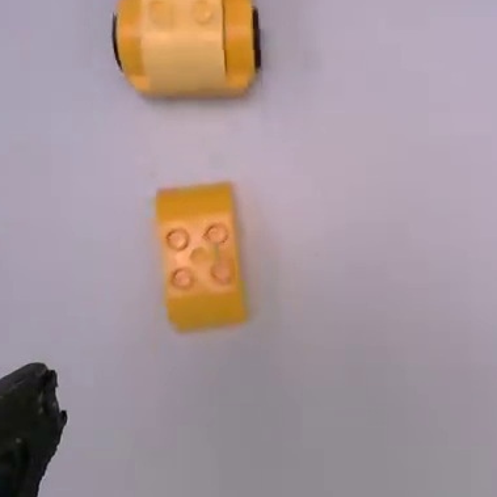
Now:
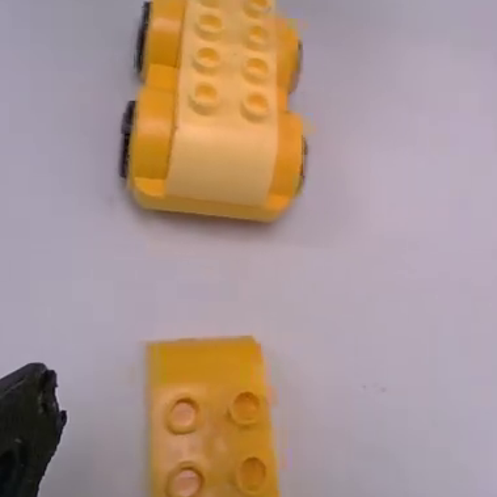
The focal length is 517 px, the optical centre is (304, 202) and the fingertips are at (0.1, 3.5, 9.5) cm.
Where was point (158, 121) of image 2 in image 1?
[131, 31]
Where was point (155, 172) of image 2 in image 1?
[138, 70]
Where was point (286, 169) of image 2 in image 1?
[240, 50]
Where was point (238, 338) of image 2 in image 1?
[216, 185]
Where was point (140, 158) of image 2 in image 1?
[126, 60]
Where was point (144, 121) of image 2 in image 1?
[124, 30]
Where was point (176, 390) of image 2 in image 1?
[172, 223]
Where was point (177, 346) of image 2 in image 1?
[172, 196]
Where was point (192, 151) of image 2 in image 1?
[157, 55]
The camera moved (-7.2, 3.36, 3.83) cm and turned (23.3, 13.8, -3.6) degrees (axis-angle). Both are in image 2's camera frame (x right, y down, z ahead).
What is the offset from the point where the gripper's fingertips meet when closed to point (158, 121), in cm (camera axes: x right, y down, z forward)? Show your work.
Match in image 1: (131, 31)
Lens distortion: small
Without the rotation = (131, 31) rotated by (-23.3, -13.8, 3.6) degrees = (-4, 226)
Parallax in x = -4 - 158 = -162 px
Pixels from centre = -4 - 304 = -308 px
Depth = (focal length · move right - pixels from centre · move ahead) / parallax = (517 · (-7.2) - (-308) · 3.83) / (-162) = (-3722.4 - (-1179.64)) / (-162) = -2542.76 / (-162) = 15.7 cm
Right of the camera = (x - centre x) · depth / focal length = (158 - 304) · 15.7 / 517 = -4.4 cm
Down from the camera = (y - centre y) · depth / focal length = (121 - 202) · 15.7 / 517 = -2.5 cm
Offset = (right, down, depth) - fingertips = (-4.4, -2.5, 15.7) - (0.1, 3.5, 9.5) = (-4.5, -6.0, 6.2) cm
If I closed now, would that point be between the fingertips? no
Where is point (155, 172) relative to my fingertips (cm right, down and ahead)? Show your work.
Match in image 1: (138, 70)
Lens distortion: small
Without the rotation = (138, 70) rotated by (-23.3, -13.8, 3.6) degrees = (-6, 267)
Parallax in x = -6 - 155 = -161 px
Pixels from centre = -6 - 304 = -310 px
Depth = (focal length · move right - pixels from centre · move ahead) / parallax = (517 · (-7.2) - (-310) · 3.83) / (-161) = (-3722.4 - (-1187.3)) / (-161) = -2535.1 / (-161) = 15.7 cm
Right of the camera = (x - centre x) · depth / focal length = (155 - 304) · 15.7 / 517 = -4.5 cm
Down from the camera = (y - centre y) · depth / focal length = (172 - 202) · 15.7 / 517 = -0.9 cm
Offset = (right, down, depth) - fingertips = (-4.5, -0.9, 15.7) - (0.1, 3.5, 9.5) = (-4.6, -4.4, 6.2) cm
If I closed now, would that point be between the fingertips? no
